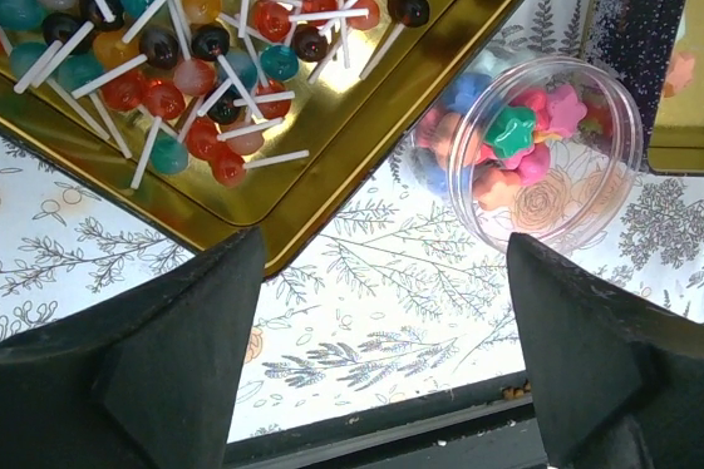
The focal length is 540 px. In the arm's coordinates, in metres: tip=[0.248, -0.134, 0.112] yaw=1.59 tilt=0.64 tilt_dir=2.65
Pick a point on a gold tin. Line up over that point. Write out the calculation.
Gold tin: pixel (355, 114)
Where the gripper would land: (328, 174)
Error right in the image ~ 0.020 m
Error up in the image ~ 0.015 m
Image right, in the arm's axes = (cos(yaw), sin(yaw)) = (cos(1.59), sin(1.59)) = (-0.019, 1.000)
Image up, in the arm's axes = (-sin(yaw), cos(yaw)) = (-1.000, -0.019)
Move = error right * image right + error up * image up = 0.020 * (-0.019, 1.000) + 0.015 * (-1.000, -0.019) = (-0.015, 0.020) m
Goal = tip + move = (0.248, -0.134) + (-0.015, 0.020) = (0.233, -0.114) m
Length of the move = sqrt((-0.015)**2 + 0.020**2) = 0.025 m
Lined up to begin with (within 0.02 m)? 0.025 >= 0.02, so no
